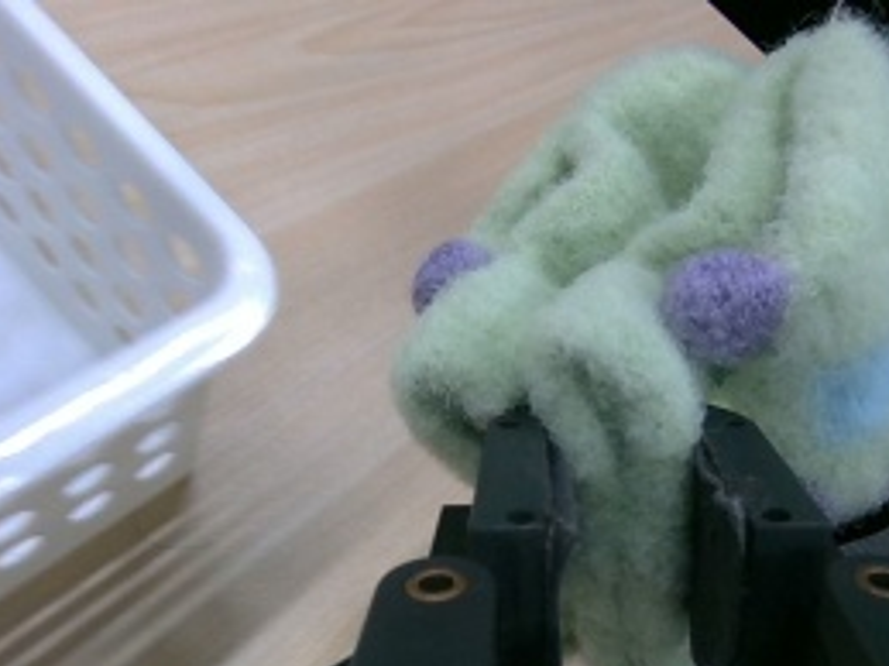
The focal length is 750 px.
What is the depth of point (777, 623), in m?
0.071
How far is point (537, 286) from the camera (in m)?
0.100
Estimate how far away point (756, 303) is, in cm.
8.7
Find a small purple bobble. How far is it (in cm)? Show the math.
Position in the image: (725, 300)
Edges: (667, 287), (781, 325)
Size in pixels = sqrt((781 - 667)^2 + (325 - 287)^2) = 120 px
Real size: about 1.4 cm
Distance = focal length * real size / size in pixels = 750 * 1.4 / 120 = 8.8 cm
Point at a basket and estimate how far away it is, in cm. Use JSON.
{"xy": [53, 272], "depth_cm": 17.9}
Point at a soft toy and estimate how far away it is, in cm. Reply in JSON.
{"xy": [674, 279], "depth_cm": 9.0}
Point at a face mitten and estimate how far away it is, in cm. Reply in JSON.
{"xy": [609, 173], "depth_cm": 10.7}
